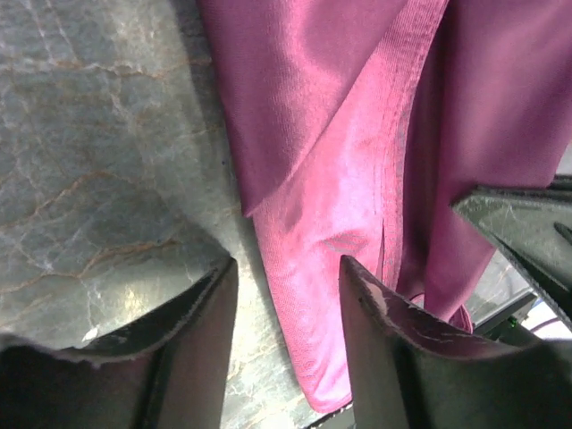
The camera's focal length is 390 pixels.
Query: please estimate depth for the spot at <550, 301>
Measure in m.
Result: 0.154 m
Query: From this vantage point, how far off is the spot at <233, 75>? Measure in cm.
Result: 10.1 cm
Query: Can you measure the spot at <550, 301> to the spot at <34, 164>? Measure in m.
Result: 0.186 m
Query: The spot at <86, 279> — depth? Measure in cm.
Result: 11.8 cm
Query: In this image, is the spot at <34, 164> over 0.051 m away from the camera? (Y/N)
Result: Y
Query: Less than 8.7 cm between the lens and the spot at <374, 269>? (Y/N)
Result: N
